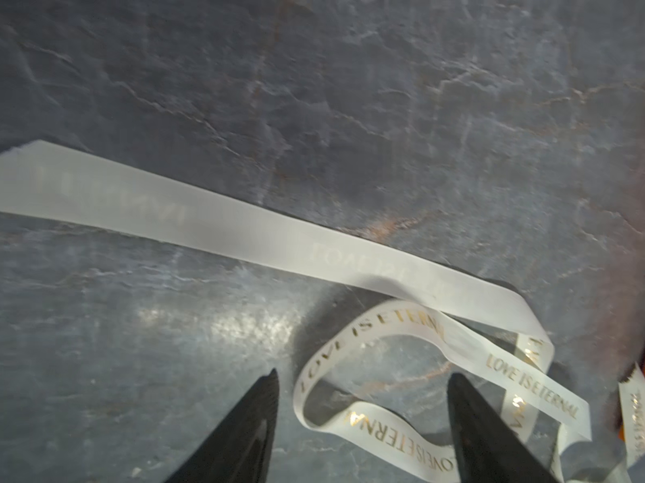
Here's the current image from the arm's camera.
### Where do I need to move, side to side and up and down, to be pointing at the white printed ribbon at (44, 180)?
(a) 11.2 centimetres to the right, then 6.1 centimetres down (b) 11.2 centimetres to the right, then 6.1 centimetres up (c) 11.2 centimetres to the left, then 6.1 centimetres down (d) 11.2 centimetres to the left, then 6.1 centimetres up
d

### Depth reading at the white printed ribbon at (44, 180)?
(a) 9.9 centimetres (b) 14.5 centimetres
a

